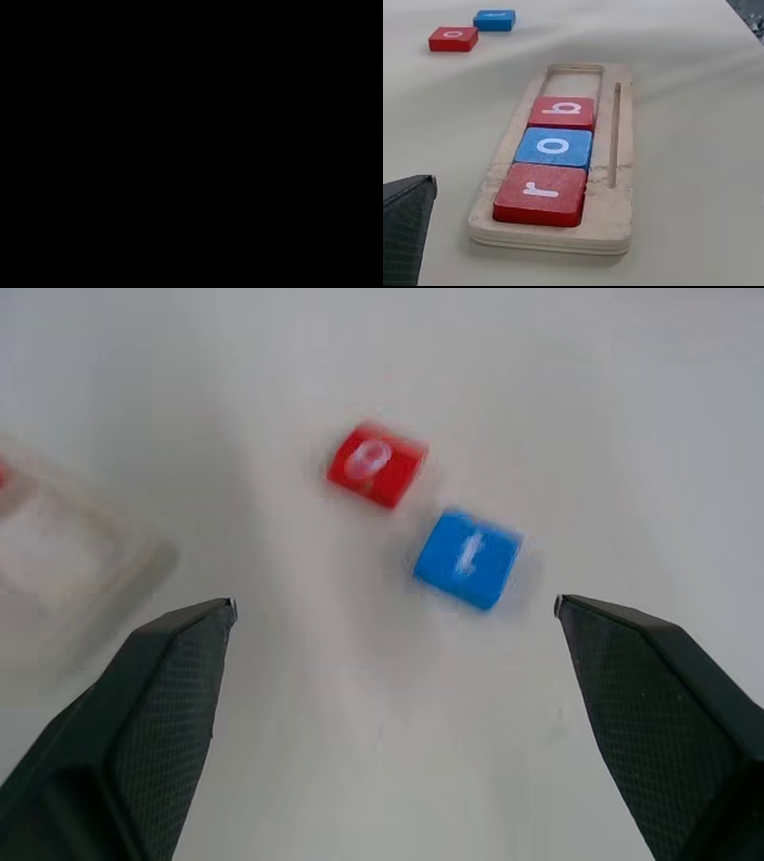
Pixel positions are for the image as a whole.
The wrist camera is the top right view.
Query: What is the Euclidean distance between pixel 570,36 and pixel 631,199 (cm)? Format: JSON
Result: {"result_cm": 21.2}
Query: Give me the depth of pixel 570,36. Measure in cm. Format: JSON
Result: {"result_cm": 36.6}
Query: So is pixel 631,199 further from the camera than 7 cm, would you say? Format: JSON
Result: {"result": true}
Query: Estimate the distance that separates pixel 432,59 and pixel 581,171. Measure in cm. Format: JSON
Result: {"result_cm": 18.6}
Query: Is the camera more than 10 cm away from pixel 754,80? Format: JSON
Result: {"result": true}
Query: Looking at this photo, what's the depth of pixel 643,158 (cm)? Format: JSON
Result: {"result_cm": 21.9}
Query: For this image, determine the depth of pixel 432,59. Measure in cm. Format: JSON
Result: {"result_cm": 33.1}
